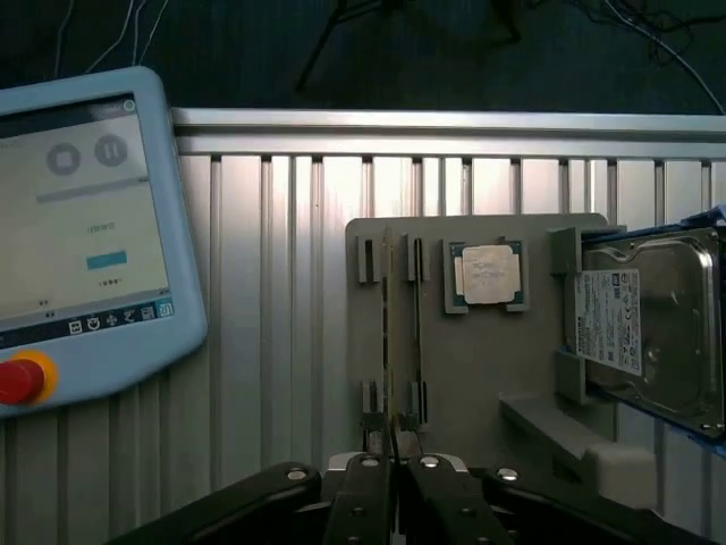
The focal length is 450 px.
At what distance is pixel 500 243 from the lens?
1.129 ft

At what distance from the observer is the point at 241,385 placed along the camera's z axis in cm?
35.0

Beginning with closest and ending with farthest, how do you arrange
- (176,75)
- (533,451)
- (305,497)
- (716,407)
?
(305,497)
(716,407)
(533,451)
(176,75)

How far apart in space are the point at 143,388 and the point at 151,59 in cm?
114.6

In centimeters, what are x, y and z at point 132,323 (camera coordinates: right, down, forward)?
(-16.2, 3.2, 31.4)

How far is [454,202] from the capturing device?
0.358m

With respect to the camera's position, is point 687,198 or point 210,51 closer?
point 687,198

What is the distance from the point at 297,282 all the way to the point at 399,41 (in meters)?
1.073

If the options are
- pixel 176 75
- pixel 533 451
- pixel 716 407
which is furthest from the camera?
pixel 176 75

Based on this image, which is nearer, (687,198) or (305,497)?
(305,497)

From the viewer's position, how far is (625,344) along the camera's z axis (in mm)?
268

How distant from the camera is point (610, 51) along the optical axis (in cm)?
122.5

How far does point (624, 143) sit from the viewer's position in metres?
0.364

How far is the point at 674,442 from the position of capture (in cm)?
36.1

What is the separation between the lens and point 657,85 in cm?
122.9

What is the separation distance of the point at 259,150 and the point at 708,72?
4.797 feet

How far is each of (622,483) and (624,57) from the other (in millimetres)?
1379

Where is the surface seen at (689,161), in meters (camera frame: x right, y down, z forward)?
(0.270, -0.096, 0.364)

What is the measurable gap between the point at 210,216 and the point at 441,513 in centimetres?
31.4

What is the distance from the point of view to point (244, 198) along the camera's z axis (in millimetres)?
353

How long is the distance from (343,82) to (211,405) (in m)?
1.046

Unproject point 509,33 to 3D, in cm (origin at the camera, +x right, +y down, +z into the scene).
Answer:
(40.5, -66.9, 121.1)
